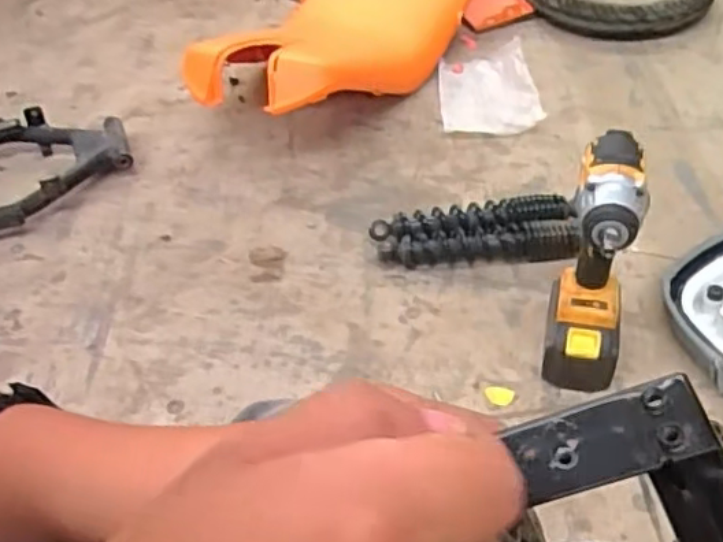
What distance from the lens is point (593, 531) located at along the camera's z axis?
716 mm

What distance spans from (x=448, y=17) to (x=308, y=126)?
0.360 m

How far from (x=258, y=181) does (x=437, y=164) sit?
10.67 inches

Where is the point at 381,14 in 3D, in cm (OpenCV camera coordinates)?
(4.1, -47.9, 145.5)

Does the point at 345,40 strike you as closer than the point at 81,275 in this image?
No

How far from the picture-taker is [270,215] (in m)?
1.088

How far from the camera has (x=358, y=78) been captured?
1.117 metres

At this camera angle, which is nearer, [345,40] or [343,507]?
[343,507]

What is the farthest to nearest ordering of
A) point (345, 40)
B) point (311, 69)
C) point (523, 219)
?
1. point (345, 40)
2. point (311, 69)
3. point (523, 219)

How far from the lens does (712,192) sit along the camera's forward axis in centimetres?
108.5

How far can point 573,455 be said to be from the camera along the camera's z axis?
26.2cm

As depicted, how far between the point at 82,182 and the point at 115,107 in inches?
9.18

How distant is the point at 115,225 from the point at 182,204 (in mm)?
95

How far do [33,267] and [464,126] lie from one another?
663 mm

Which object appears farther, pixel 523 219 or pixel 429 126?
pixel 429 126

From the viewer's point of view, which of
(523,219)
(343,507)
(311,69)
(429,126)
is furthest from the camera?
(429,126)

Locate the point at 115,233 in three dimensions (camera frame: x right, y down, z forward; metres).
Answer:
(-0.334, -0.050, 1.084)

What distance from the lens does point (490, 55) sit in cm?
137.2

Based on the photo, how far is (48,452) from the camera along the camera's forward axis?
1.009 ft

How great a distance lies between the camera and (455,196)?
109.3 centimetres

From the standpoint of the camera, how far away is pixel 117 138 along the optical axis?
3.829 ft

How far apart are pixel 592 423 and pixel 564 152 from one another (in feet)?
3.113

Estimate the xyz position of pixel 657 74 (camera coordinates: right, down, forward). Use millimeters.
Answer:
(523, -345, 1322)
